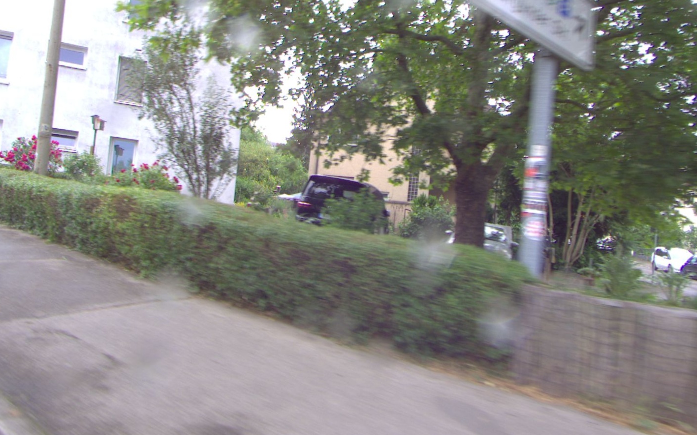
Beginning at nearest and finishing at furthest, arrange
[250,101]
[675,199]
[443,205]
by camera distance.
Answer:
[675,199], [250,101], [443,205]

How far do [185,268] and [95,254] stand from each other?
2.36 meters

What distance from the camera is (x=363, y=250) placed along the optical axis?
452 centimetres

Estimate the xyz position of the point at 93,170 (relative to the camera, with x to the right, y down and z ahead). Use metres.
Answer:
(-6.08, -1.08, 11.50)

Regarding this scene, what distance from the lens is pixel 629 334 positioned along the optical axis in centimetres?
394

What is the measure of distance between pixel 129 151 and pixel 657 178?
628 inches

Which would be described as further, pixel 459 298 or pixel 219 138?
pixel 219 138

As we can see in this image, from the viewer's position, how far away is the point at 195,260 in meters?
5.90

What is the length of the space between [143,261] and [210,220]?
161cm

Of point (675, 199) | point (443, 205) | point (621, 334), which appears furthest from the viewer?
point (443, 205)

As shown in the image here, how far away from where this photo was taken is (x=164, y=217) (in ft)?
19.6

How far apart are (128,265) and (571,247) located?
63.7 ft

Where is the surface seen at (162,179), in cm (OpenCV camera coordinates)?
(-400, -78, 1037)

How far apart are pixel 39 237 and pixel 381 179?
71.3 ft

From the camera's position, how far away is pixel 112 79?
54.0 feet

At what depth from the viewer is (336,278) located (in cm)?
468

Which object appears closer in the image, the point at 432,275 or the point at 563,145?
the point at 432,275

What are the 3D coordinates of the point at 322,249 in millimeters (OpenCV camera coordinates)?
(-255, 306, 4783)

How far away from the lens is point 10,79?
50.5ft

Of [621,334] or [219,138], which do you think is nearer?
[621,334]

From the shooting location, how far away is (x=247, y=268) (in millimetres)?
5329

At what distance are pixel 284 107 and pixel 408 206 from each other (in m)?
17.0

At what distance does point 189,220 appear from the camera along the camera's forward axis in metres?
5.71
